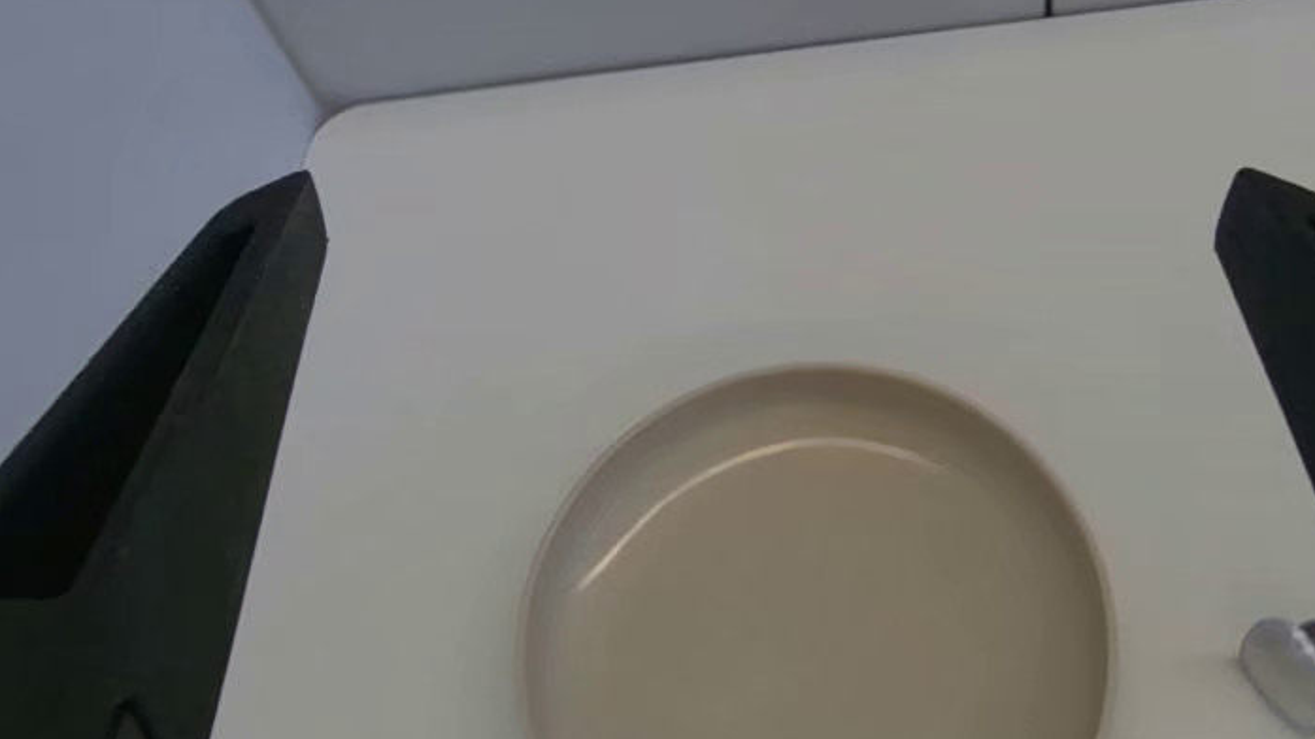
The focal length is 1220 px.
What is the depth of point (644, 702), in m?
0.451
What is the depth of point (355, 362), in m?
0.589
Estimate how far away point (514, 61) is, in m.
0.679
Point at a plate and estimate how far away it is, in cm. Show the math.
Position in the image: (815, 670)
Edge pixels: (523, 634), (1112, 634)
Apparent size = 1112 - 523 = 589 px
Actual size: about 21.1 cm
Depth = focal length * actual size / apparent size = 1220 * 21.1 / 589 = 43.7 cm
